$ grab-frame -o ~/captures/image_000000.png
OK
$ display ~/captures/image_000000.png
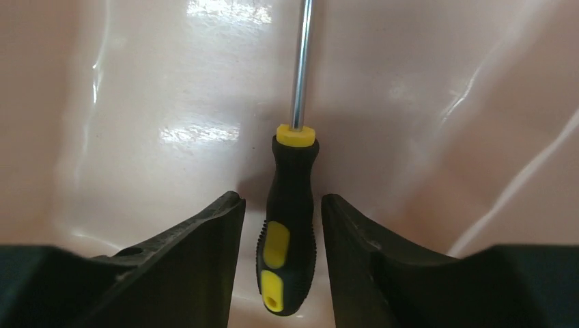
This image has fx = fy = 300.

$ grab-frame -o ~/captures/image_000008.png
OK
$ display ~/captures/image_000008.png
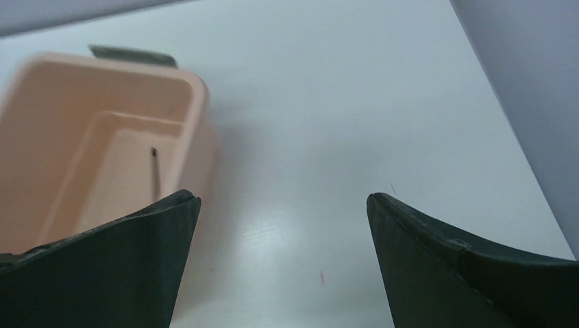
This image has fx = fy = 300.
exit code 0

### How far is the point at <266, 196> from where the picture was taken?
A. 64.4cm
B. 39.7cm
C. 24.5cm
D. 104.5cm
B.

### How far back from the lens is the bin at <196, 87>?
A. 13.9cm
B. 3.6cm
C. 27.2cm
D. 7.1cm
C.

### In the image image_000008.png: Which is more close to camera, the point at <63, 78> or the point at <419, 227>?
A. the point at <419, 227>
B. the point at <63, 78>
A.

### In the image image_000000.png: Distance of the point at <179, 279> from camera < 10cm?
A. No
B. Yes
B.

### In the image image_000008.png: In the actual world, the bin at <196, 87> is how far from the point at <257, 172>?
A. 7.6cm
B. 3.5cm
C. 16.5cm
C.

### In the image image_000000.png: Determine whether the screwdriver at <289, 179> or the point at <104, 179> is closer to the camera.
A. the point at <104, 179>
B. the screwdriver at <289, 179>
B.

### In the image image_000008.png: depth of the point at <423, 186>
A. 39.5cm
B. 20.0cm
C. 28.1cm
A.

